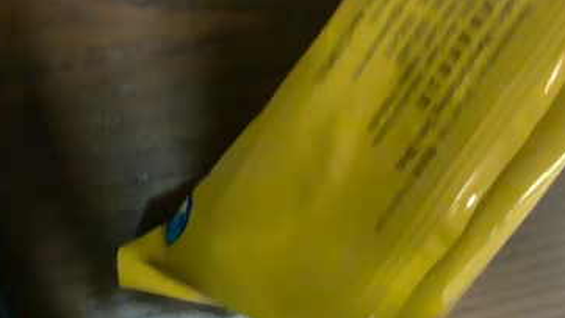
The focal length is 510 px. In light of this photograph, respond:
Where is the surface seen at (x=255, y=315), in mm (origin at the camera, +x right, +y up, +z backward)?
(-4, -25, -82)

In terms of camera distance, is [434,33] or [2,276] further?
[2,276]

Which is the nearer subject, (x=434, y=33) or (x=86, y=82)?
(x=434, y=33)

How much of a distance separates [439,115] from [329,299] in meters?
0.033

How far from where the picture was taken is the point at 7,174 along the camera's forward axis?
0.103 m

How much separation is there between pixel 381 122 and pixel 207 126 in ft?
0.134

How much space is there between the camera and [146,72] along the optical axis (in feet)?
0.333

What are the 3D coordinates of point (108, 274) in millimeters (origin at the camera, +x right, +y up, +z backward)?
(-35, -24, -107)

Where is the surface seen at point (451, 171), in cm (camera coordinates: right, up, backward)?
(2.5, -0.2, -7.3)

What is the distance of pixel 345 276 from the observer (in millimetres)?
77

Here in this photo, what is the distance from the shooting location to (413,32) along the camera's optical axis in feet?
0.245

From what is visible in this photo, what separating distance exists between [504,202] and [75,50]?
81mm

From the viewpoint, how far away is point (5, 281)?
106 millimetres

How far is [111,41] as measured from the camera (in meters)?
0.100

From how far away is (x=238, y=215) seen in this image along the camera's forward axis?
0.269 feet

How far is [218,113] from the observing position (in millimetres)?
103

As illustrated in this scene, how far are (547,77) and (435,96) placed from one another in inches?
0.65

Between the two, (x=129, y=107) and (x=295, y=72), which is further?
(x=129, y=107)

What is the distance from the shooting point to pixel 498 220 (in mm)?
73

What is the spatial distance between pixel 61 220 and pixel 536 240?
4.01 inches

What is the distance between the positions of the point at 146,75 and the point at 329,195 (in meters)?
0.046
